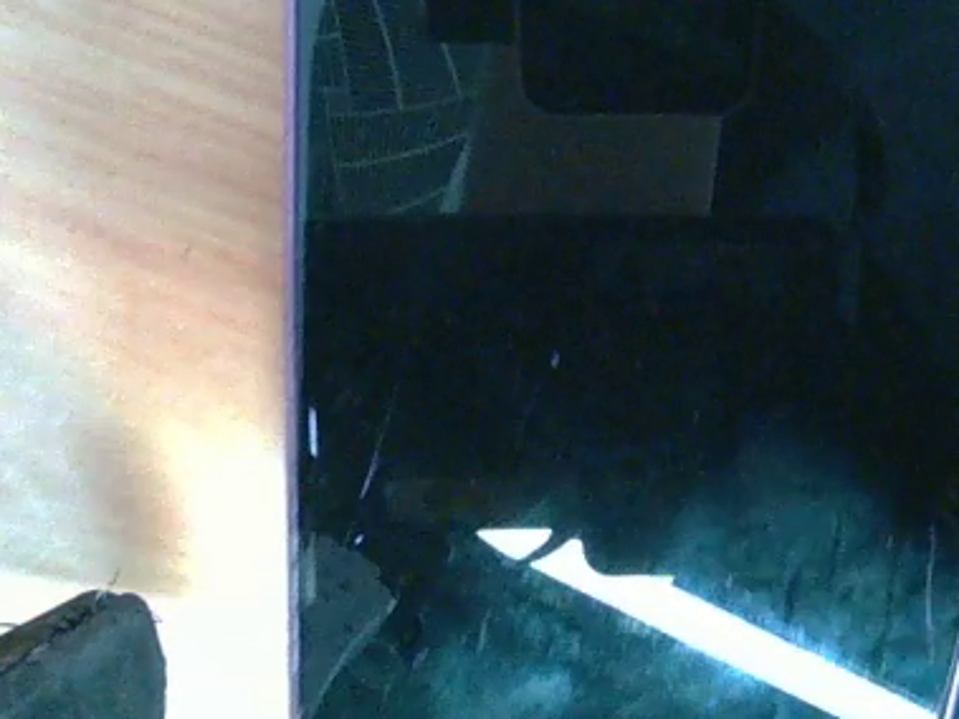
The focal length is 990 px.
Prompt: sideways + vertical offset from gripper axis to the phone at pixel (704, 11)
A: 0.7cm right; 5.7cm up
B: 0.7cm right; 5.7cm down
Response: A

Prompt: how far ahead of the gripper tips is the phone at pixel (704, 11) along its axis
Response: 1.8cm.

